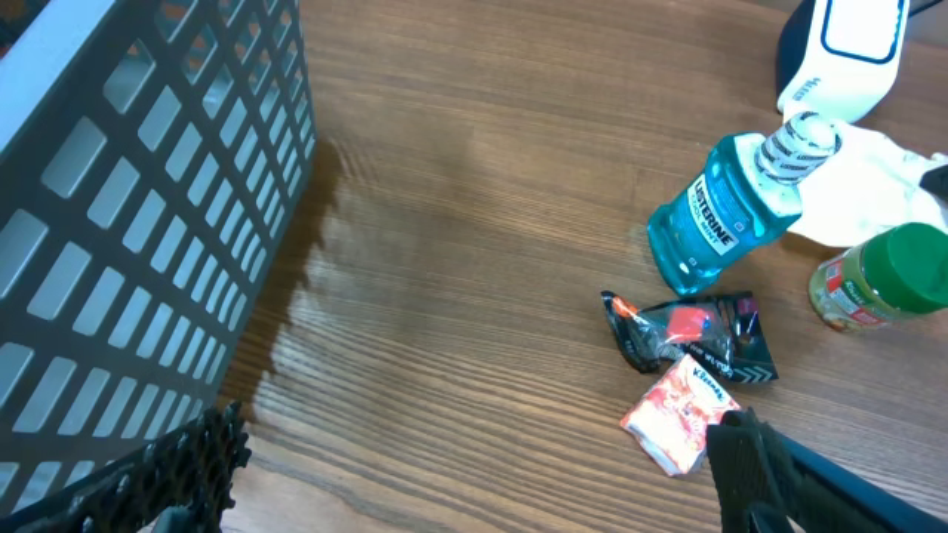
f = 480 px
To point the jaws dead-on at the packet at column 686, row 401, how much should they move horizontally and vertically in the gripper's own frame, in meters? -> right: 0.153, then down: 0.167
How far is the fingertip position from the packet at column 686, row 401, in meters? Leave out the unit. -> 0.301
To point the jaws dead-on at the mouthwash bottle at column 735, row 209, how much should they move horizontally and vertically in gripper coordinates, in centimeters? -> right: 17.2, then down: 3.2
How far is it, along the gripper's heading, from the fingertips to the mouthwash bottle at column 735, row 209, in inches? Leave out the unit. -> 9.1
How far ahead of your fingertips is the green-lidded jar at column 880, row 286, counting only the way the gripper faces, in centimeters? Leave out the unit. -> 24.2
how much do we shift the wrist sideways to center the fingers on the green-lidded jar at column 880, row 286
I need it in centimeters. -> right: 30.2
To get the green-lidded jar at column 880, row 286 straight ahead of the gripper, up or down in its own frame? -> down
